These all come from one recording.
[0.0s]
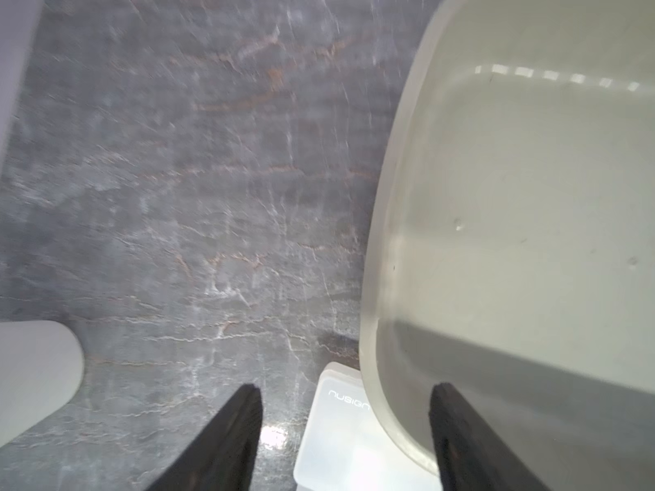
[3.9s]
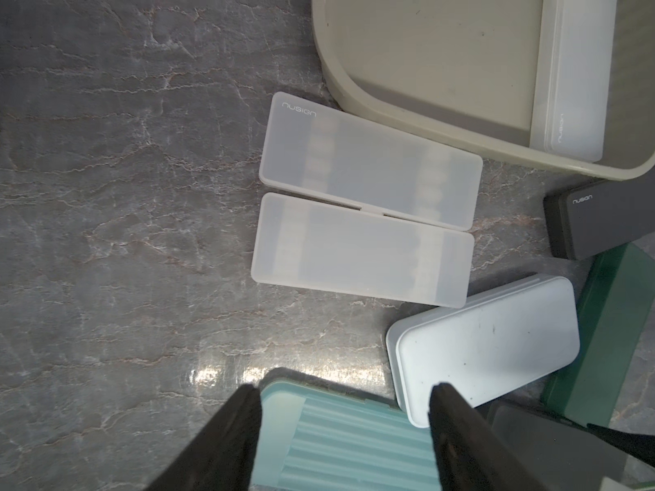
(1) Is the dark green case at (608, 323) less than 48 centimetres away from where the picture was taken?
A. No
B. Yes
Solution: B
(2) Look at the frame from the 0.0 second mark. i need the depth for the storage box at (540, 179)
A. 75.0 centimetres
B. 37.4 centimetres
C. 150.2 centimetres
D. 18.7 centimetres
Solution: D
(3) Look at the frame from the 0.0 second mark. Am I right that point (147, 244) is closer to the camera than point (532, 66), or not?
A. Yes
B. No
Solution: B
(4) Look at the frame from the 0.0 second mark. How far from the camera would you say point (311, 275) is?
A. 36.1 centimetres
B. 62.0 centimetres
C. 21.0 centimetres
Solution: C
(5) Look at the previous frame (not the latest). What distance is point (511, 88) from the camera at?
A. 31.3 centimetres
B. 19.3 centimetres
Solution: B
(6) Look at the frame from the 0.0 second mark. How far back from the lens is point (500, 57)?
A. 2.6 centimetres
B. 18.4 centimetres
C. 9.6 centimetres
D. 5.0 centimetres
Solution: B
